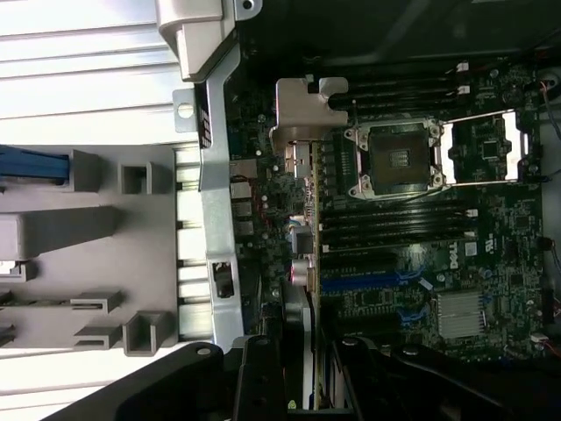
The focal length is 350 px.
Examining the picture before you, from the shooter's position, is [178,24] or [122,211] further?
[122,211]

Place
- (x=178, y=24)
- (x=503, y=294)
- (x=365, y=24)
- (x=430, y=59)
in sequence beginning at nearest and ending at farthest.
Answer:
(x=178, y=24)
(x=365, y=24)
(x=430, y=59)
(x=503, y=294)

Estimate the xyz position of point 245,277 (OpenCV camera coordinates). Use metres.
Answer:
(-0.027, 0.050, 0.274)

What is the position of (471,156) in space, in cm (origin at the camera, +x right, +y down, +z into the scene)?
(18.7, -5.7, 33.5)

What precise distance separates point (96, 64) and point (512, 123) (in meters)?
0.388

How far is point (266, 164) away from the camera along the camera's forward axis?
1.087 ft

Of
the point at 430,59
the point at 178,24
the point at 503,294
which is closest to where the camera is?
the point at 178,24

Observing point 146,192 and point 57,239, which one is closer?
point 57,239

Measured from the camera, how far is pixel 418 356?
0.100 meters

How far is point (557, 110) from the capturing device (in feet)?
1.139

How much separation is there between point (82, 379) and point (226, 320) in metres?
0.274

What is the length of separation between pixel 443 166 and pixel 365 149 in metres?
0.075

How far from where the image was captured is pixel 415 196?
335mm

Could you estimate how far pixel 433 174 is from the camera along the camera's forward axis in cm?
33.1

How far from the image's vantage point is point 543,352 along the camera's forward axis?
34.8 centimetres

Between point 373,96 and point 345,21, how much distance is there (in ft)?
0.339

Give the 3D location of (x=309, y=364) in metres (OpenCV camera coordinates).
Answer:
(0.012, 0.057, 0.131)

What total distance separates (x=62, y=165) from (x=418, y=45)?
325 millimetres

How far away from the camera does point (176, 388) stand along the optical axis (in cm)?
8.7

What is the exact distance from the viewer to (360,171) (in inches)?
12.94

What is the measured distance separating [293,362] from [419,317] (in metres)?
0.255

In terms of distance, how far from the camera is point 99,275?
0.349 meters

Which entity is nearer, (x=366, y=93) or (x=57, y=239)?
(x=57, y=239)
